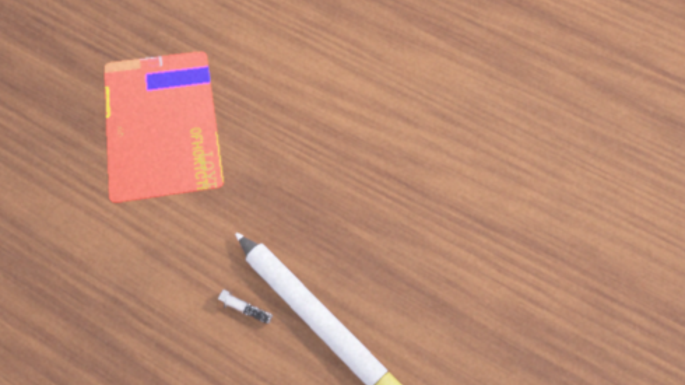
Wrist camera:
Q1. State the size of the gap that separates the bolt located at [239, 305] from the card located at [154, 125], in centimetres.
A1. Around 5 centimeters.

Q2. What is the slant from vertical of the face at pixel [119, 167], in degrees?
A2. Around 90°.

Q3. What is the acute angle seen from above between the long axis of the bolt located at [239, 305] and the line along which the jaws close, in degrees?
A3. Around 24°.

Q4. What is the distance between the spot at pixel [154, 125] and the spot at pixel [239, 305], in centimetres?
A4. Around 11 centimeters.

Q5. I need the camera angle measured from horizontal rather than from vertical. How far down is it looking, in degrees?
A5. Around 61°.

